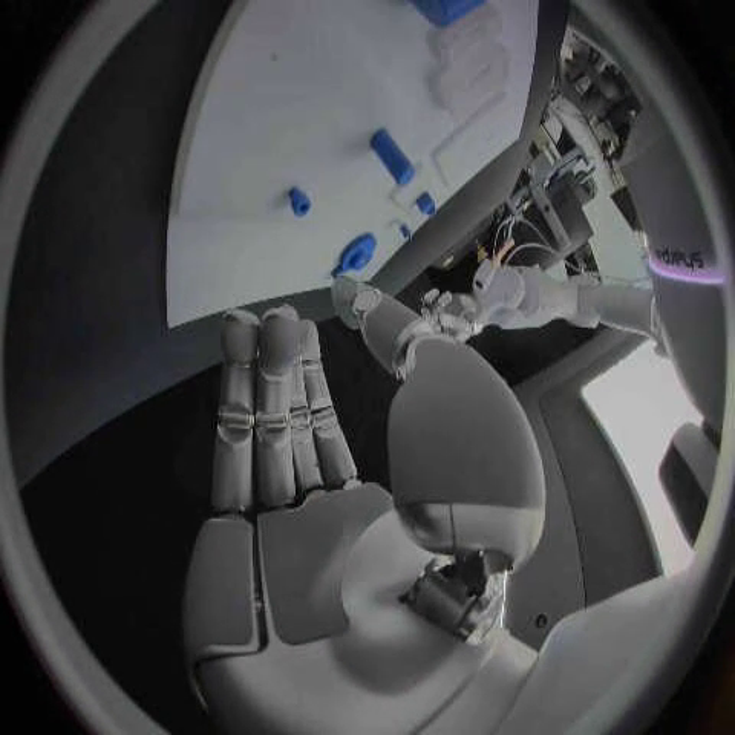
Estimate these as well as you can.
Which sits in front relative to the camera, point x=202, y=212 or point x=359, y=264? Point x=202, y=212.
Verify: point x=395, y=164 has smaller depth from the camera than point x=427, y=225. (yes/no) Yes.
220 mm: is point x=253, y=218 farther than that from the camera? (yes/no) No.
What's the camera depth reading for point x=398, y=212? ~265 mm.
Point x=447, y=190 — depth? ~282 mm.
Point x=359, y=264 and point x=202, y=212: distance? ~232 mm.
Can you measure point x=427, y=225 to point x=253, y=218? ~379 mm.
